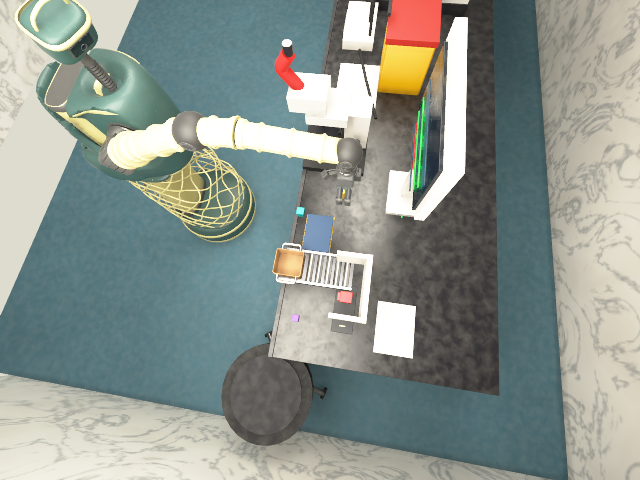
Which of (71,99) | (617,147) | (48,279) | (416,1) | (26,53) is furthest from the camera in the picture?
(26,53)

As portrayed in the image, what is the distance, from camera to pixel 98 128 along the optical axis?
1194 mm

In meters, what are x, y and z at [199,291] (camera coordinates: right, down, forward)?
(-0.910, 0.389, 2.175)

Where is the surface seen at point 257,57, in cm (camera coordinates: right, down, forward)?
(-60.5, -176.5, 278.5)

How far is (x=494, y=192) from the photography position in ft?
4.456

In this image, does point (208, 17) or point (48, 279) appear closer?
point (48, 279)

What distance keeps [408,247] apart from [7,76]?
3.809 m

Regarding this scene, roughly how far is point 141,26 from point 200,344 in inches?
127.83

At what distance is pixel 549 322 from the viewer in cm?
199.6

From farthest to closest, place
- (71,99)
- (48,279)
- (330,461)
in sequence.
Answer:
1. (48,279)
2. (330,461)
3. (71,99)

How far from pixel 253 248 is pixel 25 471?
5.032 ft

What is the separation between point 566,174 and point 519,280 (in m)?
0.845

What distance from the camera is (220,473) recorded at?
1.266 m

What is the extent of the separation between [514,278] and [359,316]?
1589mm

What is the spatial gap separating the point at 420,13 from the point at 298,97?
27.91 inches

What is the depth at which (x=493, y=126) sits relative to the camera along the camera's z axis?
1.457 m

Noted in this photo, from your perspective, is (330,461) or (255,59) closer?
(330,461)

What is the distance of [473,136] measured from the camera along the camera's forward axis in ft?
4.747

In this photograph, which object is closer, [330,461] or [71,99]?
[71,99]

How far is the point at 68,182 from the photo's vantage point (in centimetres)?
249.7

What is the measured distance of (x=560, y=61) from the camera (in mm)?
2323

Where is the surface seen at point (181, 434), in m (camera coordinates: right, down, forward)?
(-0.757, 1.063, 1.574)

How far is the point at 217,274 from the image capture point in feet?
7.234
